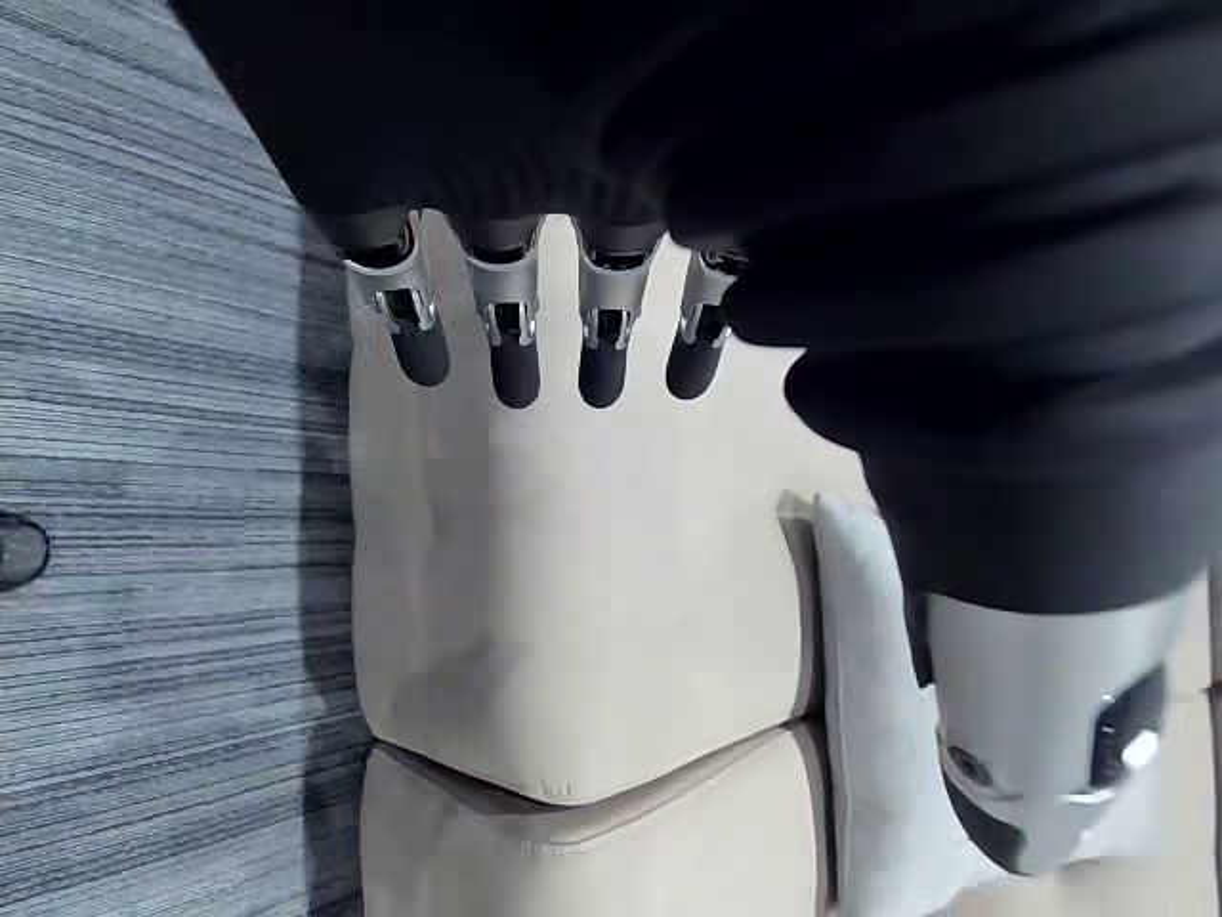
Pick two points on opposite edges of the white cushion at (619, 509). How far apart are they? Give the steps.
Actual size ≈ 41.8 cm
Endpoints: (355, 514), (786, 507)
Size in pixels = √((786 - 355)² + (514 - 507)²) = 431 px
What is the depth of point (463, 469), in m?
0.452
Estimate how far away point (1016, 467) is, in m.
0.064
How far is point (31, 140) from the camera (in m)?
0.462
